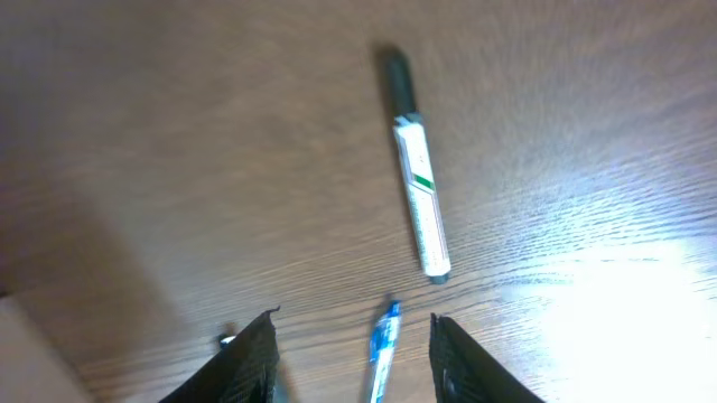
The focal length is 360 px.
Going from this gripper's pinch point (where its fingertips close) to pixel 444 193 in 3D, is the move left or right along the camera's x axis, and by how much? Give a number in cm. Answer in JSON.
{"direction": "right", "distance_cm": 5.6}

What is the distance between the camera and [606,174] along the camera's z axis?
0.214m

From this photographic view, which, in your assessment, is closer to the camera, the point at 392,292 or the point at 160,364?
the point at 392,292

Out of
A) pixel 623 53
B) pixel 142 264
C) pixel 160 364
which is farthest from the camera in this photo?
pixel 160 364

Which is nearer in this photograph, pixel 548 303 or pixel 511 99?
pixel 511 99

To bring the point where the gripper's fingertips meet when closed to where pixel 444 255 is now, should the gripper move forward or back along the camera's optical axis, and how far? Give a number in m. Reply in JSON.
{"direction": "forward", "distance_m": 0.129}

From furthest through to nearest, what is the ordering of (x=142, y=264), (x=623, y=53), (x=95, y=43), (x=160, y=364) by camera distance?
(x=160, y=364) > (x=142, y=264) > (x=95, y=43) > (x=623, y=53)

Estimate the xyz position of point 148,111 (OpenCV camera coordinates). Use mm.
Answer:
(-133, -57, 232)

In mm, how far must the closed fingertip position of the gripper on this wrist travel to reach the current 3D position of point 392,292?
159

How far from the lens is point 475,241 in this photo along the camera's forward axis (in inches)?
9.19

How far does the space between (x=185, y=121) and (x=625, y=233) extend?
28.5cm

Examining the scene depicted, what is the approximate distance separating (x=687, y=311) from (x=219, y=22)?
0.344 m

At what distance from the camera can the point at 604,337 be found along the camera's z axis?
0.243 m

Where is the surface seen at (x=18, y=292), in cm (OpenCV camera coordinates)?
(-26.5, 7.3, 28.3)

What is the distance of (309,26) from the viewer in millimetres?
209

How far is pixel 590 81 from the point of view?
7.93 inches

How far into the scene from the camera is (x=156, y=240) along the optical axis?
257mm

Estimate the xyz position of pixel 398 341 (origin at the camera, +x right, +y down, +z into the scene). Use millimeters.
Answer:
(31, 101, 260)

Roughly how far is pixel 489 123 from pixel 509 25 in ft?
0.176

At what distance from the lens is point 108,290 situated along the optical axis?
27.4 centimetres

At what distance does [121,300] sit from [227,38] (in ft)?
0.688

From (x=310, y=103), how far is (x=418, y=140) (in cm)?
6.9

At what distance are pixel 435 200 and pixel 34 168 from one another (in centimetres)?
27.6

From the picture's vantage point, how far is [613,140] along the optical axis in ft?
0.684

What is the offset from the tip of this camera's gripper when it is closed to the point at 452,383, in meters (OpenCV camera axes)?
(0.020, 0.003, -0.019)

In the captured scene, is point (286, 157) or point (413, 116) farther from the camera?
point (286, 157)

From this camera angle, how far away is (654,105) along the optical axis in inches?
7.93
